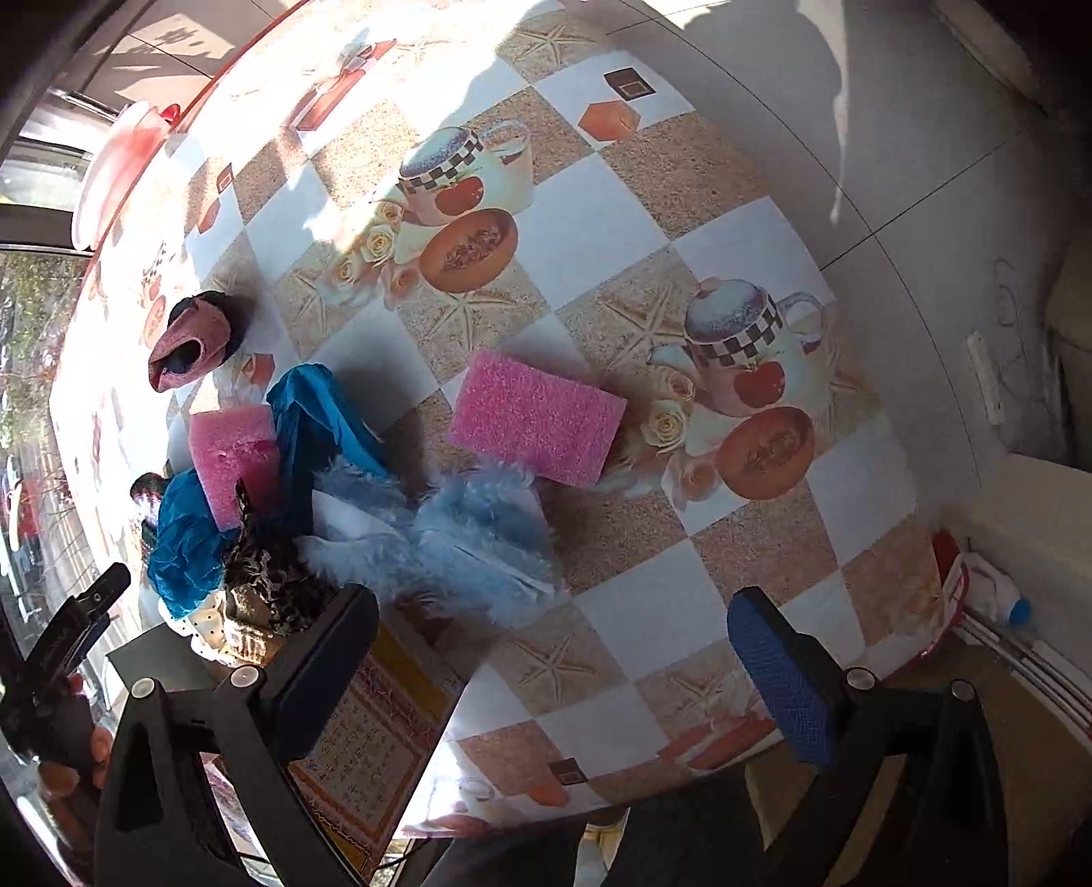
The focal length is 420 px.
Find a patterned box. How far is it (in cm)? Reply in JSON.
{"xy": [383, 750], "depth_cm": 14.7}
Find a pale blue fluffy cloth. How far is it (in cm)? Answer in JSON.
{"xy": [464, 533], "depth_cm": 17.4}
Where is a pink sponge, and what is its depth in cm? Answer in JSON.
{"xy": [538, 416], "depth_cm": 17.7}
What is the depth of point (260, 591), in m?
0.17
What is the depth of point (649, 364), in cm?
18.5
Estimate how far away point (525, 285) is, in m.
0.19
